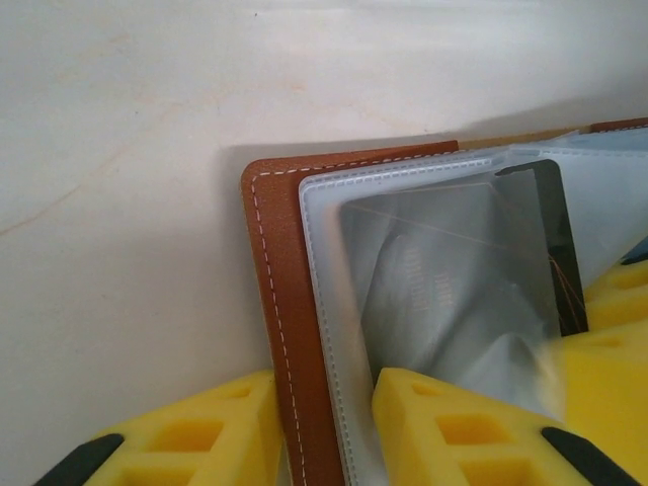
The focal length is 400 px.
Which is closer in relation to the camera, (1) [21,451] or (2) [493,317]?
(1) [21,451]

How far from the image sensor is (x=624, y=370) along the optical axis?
72mm

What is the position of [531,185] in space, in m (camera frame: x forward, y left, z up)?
(0.105, -0.055, 0.015)

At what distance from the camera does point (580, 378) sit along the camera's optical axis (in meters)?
0.080

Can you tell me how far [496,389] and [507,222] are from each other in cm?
4.2

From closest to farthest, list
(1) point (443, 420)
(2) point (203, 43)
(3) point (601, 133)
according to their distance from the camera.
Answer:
(1) point (443, 420) < (2) point (203, 43) < (3) point (601, 133)

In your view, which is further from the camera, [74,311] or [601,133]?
[601,133]

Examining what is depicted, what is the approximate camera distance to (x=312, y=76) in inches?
3.82

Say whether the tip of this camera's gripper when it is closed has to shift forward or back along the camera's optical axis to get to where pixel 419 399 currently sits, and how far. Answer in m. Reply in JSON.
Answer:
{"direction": "back", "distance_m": 0.019}

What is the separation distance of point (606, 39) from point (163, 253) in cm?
14.7

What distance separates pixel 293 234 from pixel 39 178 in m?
0.053

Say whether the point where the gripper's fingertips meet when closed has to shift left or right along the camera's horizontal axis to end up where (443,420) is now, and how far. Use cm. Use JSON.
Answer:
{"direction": "right", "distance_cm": 1.9}

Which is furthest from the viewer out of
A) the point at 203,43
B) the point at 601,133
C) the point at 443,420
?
the point at 601,133

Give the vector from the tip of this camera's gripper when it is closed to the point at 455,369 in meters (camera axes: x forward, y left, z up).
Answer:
(0.004, -0.030, 0.004)

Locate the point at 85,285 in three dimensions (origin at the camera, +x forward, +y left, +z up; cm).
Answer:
(8.2, 5.0, -0.9)

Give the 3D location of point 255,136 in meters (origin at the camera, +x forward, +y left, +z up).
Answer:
(0.093, 0.016, 0.025)

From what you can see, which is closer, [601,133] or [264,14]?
[264,14]

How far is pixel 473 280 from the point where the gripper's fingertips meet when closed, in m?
0.044

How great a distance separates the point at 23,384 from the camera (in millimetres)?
79

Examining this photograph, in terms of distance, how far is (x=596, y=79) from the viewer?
0.124 meters

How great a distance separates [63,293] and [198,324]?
2.8 centimetres

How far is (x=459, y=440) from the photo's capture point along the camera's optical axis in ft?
0.230

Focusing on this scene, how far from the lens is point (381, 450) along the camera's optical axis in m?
0.094

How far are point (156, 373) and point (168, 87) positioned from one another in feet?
0.206

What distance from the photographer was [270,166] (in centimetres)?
8.9

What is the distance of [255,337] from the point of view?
93 mm

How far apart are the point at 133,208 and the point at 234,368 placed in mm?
42
